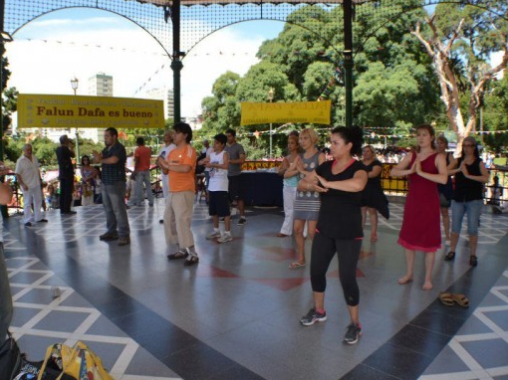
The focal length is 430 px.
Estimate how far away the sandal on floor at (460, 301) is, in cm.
412.9
